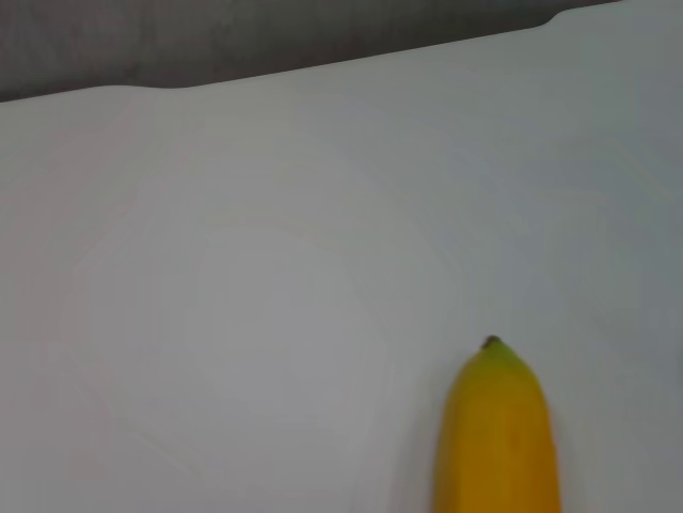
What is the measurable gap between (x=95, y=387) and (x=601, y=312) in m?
0.26

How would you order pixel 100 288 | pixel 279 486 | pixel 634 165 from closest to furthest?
pixel 279 486, pixel 100 288, pixel 634 165

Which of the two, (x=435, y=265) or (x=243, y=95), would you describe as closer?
(x=435, y=265)

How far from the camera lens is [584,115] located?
0.42m

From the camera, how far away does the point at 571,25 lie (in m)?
0.49

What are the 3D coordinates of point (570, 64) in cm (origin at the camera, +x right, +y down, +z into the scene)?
(16.3, -13.5, 45.4)

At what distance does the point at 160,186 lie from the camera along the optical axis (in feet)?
1.24

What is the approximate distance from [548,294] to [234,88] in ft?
0.77

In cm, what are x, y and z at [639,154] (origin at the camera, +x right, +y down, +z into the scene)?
(18.9, -6.5, 40.7)

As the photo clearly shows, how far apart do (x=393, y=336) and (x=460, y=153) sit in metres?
0.13

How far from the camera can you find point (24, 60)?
432mm

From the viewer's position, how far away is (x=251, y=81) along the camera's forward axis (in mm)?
431

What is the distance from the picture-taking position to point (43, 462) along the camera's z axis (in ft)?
1.00

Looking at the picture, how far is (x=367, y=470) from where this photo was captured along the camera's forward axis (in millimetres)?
303

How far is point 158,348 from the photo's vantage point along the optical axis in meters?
0.33

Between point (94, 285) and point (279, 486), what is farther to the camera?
point (94, 285)

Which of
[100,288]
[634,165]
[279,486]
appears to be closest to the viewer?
[279,486]

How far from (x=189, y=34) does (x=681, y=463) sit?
38.8 cm

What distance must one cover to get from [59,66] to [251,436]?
290 mm

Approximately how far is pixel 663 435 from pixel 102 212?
313 millimetres

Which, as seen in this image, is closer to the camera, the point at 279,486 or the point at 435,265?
the point at 279,486

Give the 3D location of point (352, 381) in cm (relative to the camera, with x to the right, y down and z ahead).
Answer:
(0.9, 6.1, 32.5)

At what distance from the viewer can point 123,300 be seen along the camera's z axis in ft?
1.12
